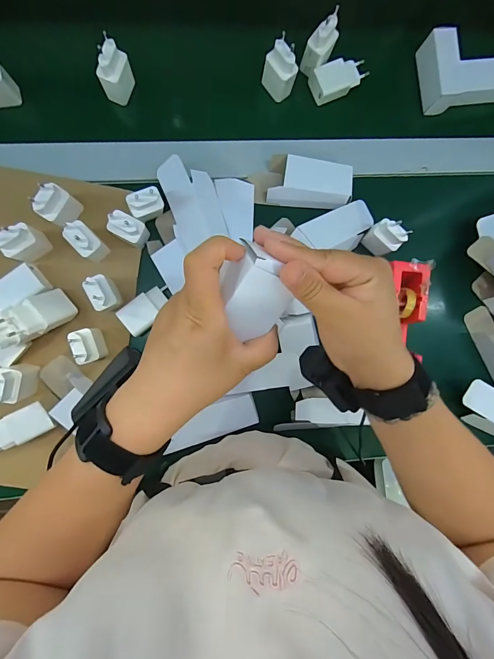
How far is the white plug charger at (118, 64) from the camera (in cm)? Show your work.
Opposite edges: (102, 31), (126, 105)
True size ≈ 9.6 cm
Size in pixels = √((126 - 102)² + (105 - 31)²) = 78 px
Focal length ≈ 330 px
Depth = focal length × true size / size in pixels = 330 × 9.6 / 78 = 40.6 cm
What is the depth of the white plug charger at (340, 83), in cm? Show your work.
Opposite edges: (308, 86), (363, 62)
True size ≈ 8.4 cm
Size in pixels = √((363 - 308)² + (86 - 62)²) = 60 px
Depth = focal length × true size / size in pixels = 330 × 8.4 / 60 = 46.2 cm
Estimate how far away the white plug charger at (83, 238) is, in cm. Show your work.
Opposite edges: (66, 223), (102, 259)
True size ≈ 6.1 cm
Size in pixels = √((102 - 66)² + (259 - 223)²) = 51 px
Depth = focal length × true size / size in pixels = 330 × 6.1 / 51 = 39.5 cm
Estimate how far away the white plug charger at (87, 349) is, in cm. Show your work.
Opposite edges: (70, 350), (104, 340)
True size ≈ 4.3 cm
Size in pixels = √((104 - 70)² + (350 - 340)²) = 35 px
Depth = focal length × true size / size in pixels = 330 × 4.3 / 35 = 40.5 cm
